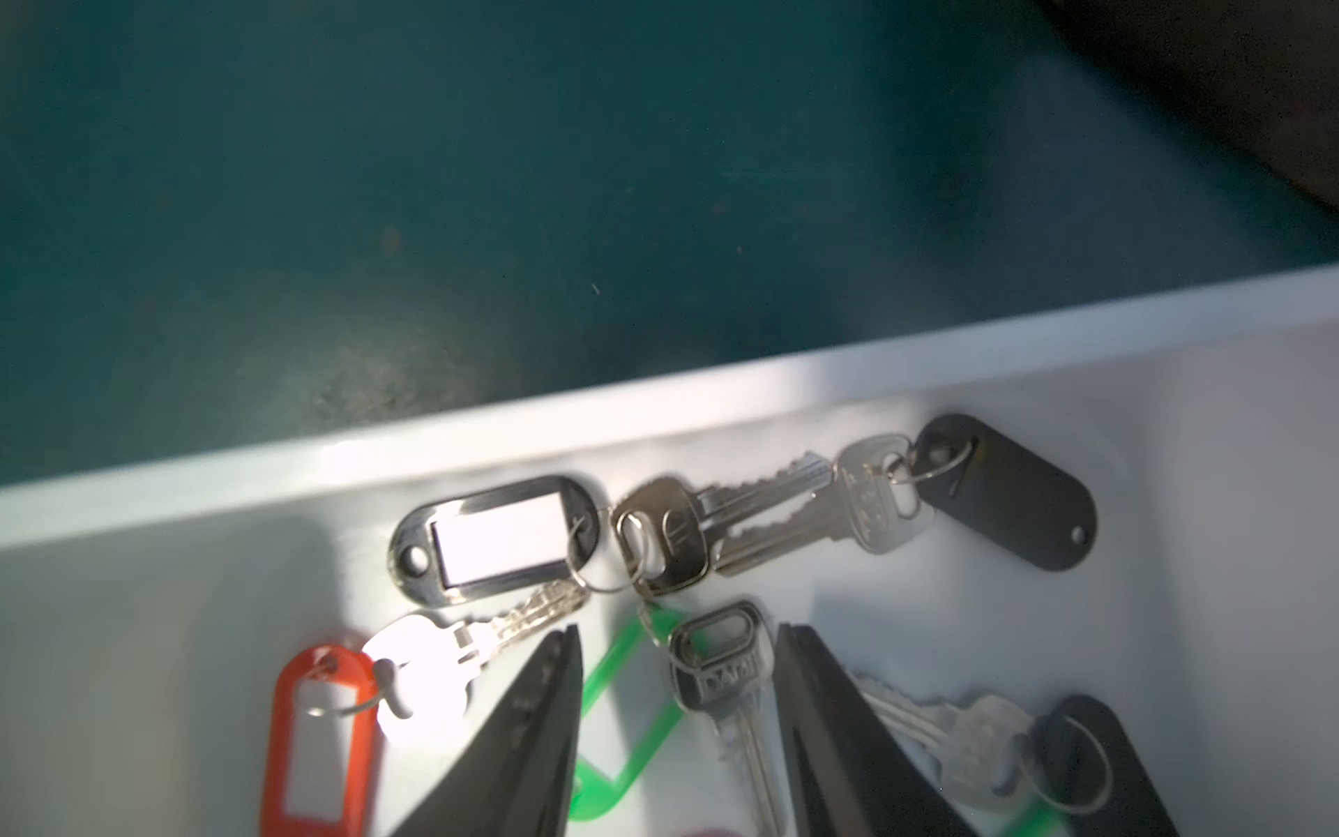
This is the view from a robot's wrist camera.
To grasp the black tag near [1015, 499], the gripper must open about 23mm.
Measured point to point, the green tag near [625, 725] and the silver key near [713, 674] are 25mm apart.
The estimated distance from the red tag near [319, 739] to the black tag near [1015, 499] is 168mm.
Judging from the image, the black tag near [1015, 499] is about 49mm long.
